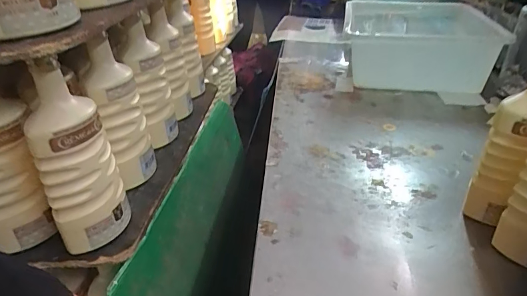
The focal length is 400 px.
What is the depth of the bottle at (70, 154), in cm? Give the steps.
Edge pixels: (37, 58), (102, 246)
Actual size ≈ 23.3 cm
Apparent size = √((102 − 37)² + (246 − 58)²) = 199 px
Distance = focal length × actual size / apparent size = 400 × 23.3 / 199 = 46.8 cm
